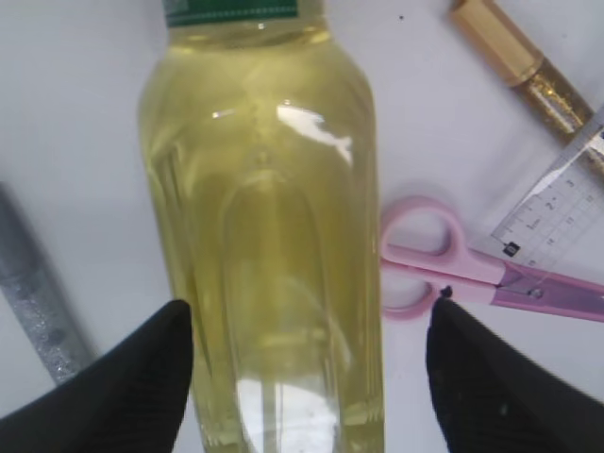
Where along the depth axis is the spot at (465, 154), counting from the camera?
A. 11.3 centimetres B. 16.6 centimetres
B.
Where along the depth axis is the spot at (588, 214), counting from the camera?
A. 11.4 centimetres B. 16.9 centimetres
B.
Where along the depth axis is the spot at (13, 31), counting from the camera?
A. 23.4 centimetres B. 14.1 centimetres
B.
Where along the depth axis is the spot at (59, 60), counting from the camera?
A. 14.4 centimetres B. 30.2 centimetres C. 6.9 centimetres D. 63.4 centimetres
A.
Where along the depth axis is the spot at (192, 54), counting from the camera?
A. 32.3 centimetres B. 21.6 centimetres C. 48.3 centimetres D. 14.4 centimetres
D.
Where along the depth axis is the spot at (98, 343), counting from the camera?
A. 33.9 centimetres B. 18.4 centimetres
B.
